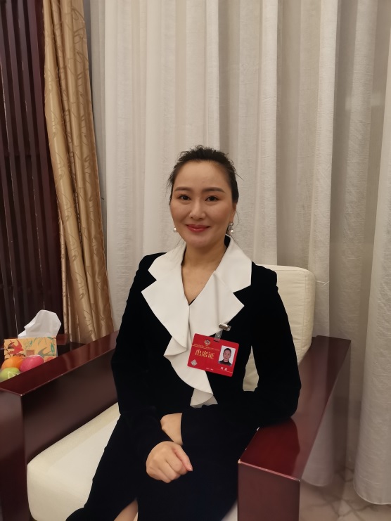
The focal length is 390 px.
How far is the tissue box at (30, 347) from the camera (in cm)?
140.6
